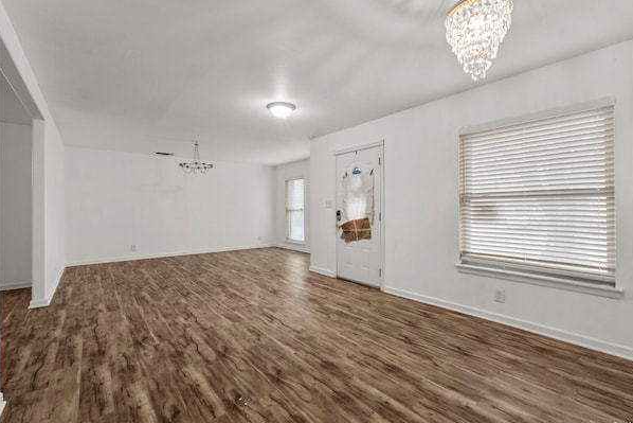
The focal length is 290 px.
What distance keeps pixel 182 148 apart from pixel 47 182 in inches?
117

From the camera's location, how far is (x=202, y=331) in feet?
9.73

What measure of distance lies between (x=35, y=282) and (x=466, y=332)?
16.4ft

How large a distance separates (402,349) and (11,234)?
5.97 meters

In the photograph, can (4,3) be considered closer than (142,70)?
Yes

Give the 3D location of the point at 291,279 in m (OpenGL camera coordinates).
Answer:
(-0.42, -1.15, -5.03)

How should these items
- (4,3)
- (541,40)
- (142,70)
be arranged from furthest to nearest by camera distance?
(142,70)
(541,40)
(4,3)

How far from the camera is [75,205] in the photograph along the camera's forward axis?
6.36 metres

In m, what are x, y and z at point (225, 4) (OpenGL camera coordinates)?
(-0.60, 1.36, -1.93)

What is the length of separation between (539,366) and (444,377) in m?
0.81

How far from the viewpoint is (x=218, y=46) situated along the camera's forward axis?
2.43 metres

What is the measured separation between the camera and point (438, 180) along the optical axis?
3.59 meters

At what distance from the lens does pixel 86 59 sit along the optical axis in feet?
8.61

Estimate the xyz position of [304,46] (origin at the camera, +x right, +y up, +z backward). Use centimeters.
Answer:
(-10, 137, -242)

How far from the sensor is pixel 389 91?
3.36m

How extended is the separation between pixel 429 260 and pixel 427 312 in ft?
2.07

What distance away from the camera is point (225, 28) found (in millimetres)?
2183

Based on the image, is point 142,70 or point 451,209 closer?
point 142,70

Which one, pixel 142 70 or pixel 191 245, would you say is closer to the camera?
pixel 142 70

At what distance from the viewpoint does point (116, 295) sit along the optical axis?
13.9 feet

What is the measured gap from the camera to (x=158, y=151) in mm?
6755

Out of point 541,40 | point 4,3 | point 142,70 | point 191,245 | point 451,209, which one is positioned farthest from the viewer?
point 191,245

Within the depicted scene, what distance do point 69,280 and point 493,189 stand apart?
656 centimetres
